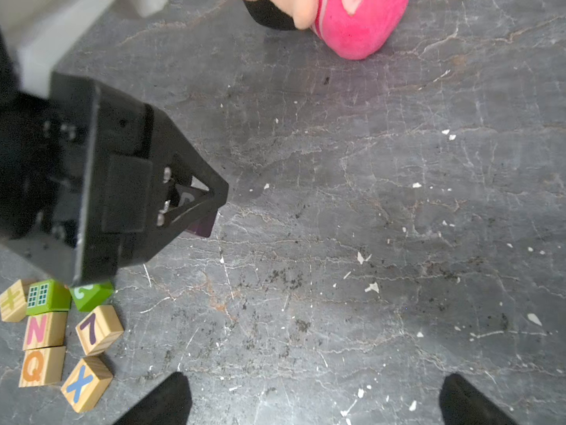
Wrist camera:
> Could you tell me whether the block @ column 89, row 379 would fit into a gap 6 cm wide?
Yes.
